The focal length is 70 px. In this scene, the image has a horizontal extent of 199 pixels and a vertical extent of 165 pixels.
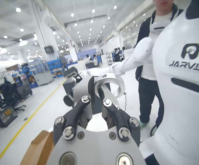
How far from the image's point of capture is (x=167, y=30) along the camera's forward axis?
0.190 metres

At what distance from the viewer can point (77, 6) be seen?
469.4 cm

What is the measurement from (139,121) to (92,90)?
1404mm

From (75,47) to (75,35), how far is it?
105.6cm

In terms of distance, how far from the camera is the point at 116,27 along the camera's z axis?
706.9cm

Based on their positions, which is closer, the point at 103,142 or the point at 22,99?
the point at 103,142

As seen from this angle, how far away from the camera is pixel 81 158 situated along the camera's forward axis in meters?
0.047

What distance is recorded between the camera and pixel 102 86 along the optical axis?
4.84 inches

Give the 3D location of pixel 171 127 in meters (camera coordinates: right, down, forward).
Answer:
(0.285, 0.168, 0.261)

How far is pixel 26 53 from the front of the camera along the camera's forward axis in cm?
569.0

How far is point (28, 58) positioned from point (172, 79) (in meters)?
8.276

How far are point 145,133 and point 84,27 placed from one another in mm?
8550

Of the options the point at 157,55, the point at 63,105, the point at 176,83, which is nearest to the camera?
the point at 176,83

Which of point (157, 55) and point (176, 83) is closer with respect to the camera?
point (176, 83)

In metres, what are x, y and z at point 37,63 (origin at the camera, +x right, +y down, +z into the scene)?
(-3.905, -1.329, 4.704)

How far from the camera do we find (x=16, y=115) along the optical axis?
2.328 m

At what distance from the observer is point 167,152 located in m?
0.260

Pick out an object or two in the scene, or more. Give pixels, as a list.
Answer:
- ring [109, 84]
